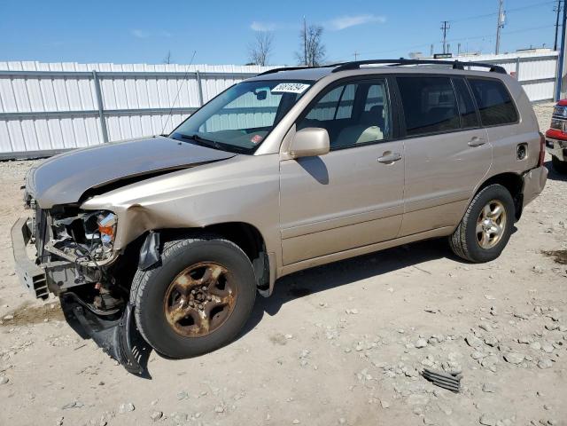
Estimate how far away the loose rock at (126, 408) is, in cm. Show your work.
Endpoints: (118, 410), (135, 407)
Physical size: about 10.5 cm
Size in the image = sqrt((135 - 118)^2 + (410 - 407)^2) = 17 px
Focal length: about 470 px
Depth = focal length * physical size / size in the image = 470 * 10.5 / 17 = 290.3 cm
